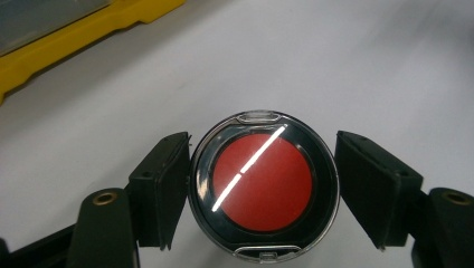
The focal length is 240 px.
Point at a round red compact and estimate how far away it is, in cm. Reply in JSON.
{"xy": [264, 183], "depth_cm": 8.2}
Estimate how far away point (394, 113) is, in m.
0.197
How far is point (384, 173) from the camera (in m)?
0.069
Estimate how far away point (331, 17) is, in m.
0.259
